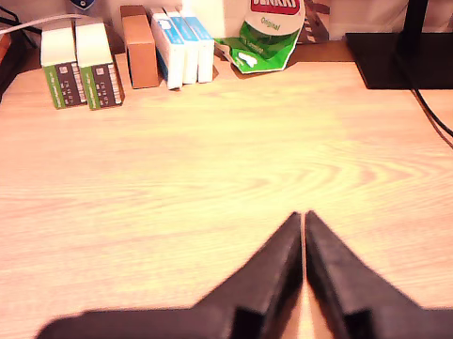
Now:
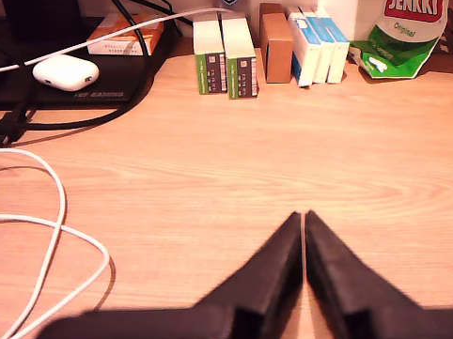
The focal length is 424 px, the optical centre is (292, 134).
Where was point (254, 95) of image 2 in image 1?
[118, 103]
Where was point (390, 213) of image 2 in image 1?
[258, 203]
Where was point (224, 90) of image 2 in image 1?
[83, 101]
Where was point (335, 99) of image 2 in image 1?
[206, 98]
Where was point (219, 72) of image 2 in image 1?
[74, 83]
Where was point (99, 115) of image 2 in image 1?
out of view
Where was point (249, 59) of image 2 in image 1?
[105, 66]
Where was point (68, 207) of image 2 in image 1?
out of view
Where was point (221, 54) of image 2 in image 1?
[73, 64]
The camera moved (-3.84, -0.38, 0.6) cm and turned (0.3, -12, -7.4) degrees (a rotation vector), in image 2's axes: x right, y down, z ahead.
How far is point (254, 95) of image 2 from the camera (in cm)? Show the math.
Same point in image 1: (118, 103)
Lens distortion: small
Without the rotation = (118, 103) rotated by (-0.3, 12, 7.4) degrees = (220, 92)
Disparity in x = 220 - 254 = -34 px
Pixels from centre = 220 - 292 = -72 px
Depth = (focal length * move right - pixels from centre * move ahead) / disparity = (424 * (-3.84) - (-72) * 0.6) / (-34) = (-1628.16 - (-43.2)) / (-34) = -1584.96 / (-34) = 46.6 cm
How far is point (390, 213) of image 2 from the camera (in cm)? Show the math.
Same point in image 1: (258, 203)
Lens distortion: small
Without the rotation = (258, 203) rotated by (-0.3, 12, 7.4) degrees = (338, 206)
Disparity in x = 338 - 390 = -52 px
Pixels from centre = 338 - 292 = 46 px
Depth = (focal length * move right - pixels from centre * move ahead) / disparity = (424 * (-3.84) - 46 * 0.6) / (-52) = (-1628.16 - 27.6) / (-52) = -1655.76 / (-52) = 31.8 cm
